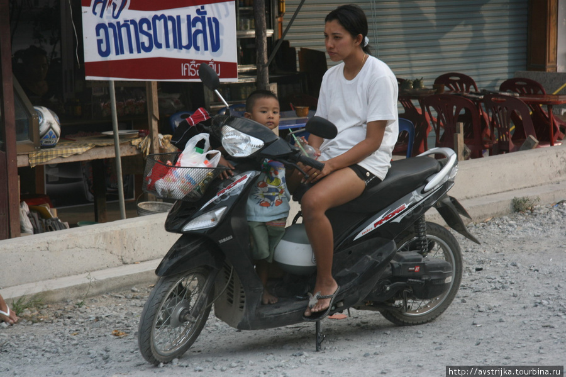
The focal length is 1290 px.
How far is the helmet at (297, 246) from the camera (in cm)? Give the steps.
Edge pixels: (294, 223), (294, 273)
True span ≈ 27.6 cm
Apparent span = 273 − 223 = 50 px
Distance from the camera = focal length × true span ÷ apparent span = 1290 × 27.6 ÷ 50 = 712.1 cm
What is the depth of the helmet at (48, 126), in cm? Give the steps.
Edge pixels: (42, 106), (50, 147)
True span ≈ 37.4 cm
Apparent span = √((50 − 42)² + (147 − 106)²) = 42 px
Distance from the camera = focal length × true span ÷ apparent span = 1290 × 37.4 ÷ 42 = 1148.7 cm
